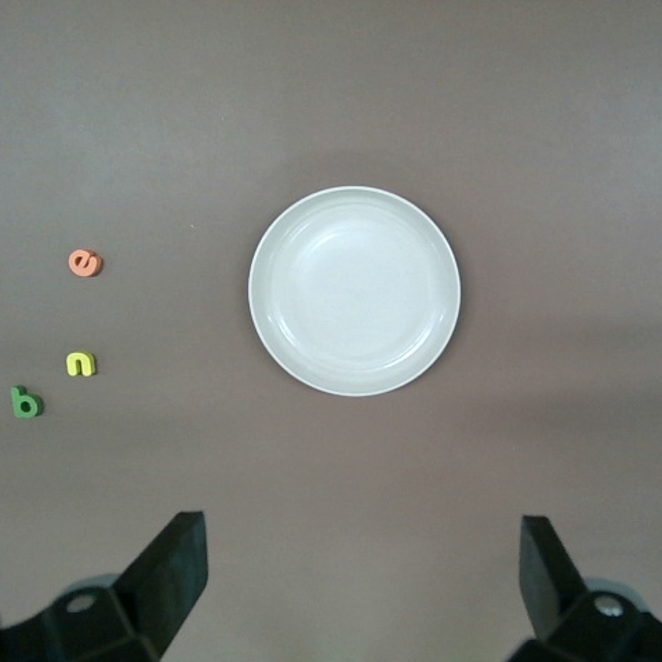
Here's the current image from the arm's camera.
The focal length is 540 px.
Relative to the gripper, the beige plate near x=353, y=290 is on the left.
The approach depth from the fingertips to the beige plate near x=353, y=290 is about 0.37 metres.
